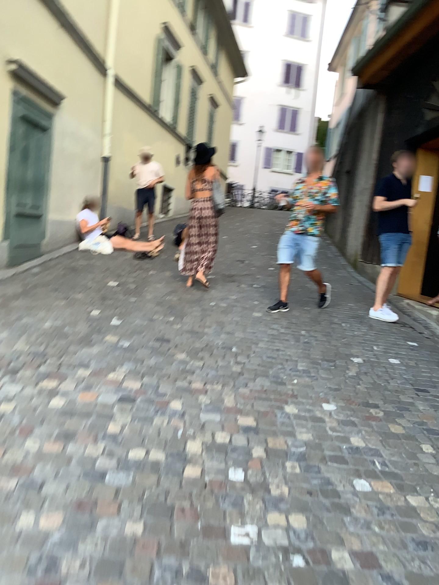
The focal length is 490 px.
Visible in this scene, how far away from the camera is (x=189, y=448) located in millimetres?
2422

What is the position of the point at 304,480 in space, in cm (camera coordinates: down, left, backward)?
(91, -40, -228)

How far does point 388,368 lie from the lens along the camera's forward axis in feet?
12.9

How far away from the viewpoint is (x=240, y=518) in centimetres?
197

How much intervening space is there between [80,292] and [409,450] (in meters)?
3.31

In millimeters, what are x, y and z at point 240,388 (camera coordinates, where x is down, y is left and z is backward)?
(677, -141, -3211)

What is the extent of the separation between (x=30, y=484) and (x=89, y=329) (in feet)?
6.70

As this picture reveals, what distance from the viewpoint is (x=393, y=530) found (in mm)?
2014

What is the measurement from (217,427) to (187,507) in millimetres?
684

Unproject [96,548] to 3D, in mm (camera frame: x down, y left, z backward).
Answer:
(934, 436, -1730)

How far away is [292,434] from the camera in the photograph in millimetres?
2697

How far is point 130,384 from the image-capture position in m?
3.08

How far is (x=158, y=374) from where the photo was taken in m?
3.29

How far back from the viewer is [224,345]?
13.3ft

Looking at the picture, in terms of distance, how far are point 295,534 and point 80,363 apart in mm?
1943

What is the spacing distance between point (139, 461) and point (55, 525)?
0.52m

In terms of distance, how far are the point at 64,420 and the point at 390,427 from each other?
1.88 meters

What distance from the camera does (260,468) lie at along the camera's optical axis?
2.32 m
